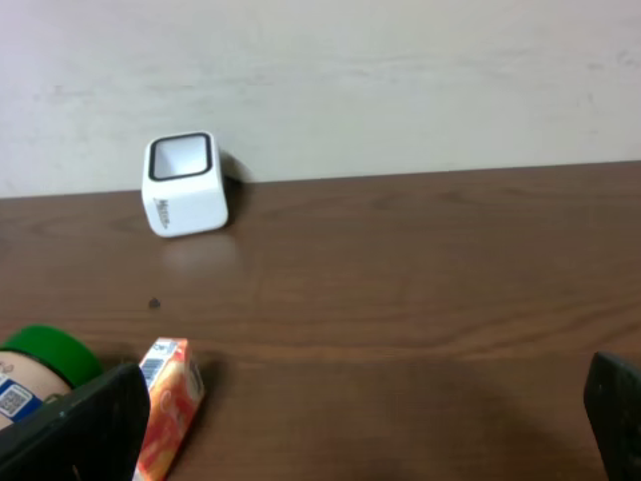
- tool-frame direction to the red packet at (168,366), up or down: Down.
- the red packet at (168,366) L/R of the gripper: Left.
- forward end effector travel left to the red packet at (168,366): 12.9 centimeters.
